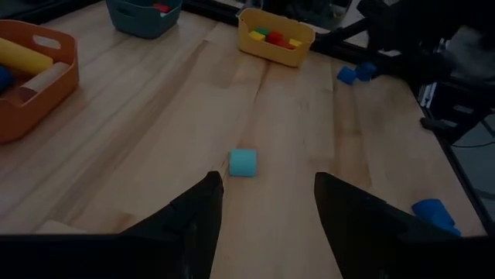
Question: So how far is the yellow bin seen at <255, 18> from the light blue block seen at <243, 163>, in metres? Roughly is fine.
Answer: 0.38 metres

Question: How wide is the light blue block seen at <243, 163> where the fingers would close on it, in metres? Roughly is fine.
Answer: 0.03 metres

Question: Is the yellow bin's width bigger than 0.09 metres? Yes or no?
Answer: yes

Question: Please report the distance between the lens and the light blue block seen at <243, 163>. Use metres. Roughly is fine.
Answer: 0.29 metres

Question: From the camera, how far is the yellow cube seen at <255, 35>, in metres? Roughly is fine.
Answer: 0.52 metres

